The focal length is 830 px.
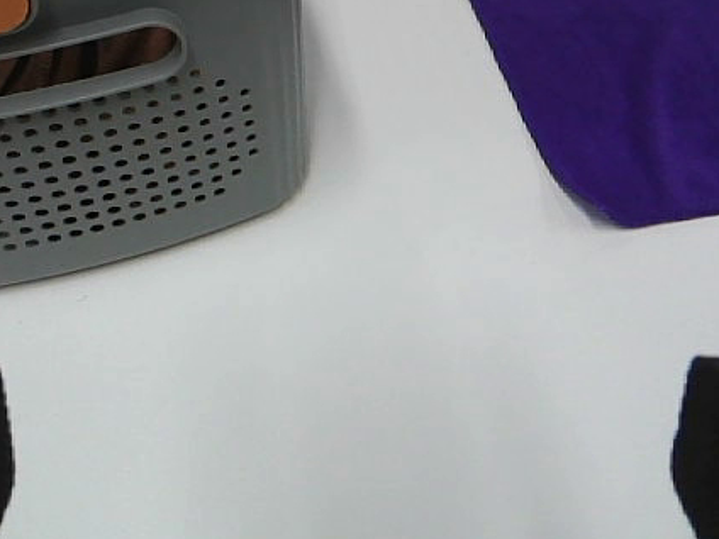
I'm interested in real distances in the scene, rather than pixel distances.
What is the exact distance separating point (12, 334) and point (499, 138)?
0.288 metres

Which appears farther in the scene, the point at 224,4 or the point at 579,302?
the point at 579,302

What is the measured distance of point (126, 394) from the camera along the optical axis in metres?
0.399

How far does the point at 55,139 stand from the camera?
1.137 ft

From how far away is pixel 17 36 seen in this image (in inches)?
11.67

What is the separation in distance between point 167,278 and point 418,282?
0.131m

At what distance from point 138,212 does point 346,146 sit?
0.139 metres

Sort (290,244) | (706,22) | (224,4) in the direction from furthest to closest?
(706,22) > (290,244) > (224,4)

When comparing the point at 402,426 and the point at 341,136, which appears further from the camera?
the point at 341,136

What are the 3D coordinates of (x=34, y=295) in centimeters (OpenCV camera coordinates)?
(-16.7, 1.3, 43.1)

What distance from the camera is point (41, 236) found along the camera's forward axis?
1.303 ft

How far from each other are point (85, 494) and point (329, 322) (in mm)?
134

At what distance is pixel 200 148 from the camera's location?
387 mm

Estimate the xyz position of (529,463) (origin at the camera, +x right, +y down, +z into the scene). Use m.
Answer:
(0.075, 0.084, 0.378)

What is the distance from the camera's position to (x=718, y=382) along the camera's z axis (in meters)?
0.112

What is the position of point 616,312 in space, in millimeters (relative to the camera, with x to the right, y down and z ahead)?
(128, 21, 423)

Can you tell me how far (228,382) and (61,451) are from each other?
0.079 m

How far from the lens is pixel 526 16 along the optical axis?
559 millimetres

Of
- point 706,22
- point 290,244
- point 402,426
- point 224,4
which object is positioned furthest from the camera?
point 706,22

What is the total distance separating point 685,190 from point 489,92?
0.424ft

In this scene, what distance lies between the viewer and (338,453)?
38.1 cm

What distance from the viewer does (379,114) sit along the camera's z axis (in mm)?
506

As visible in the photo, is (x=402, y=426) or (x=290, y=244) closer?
(x=402, y=426)
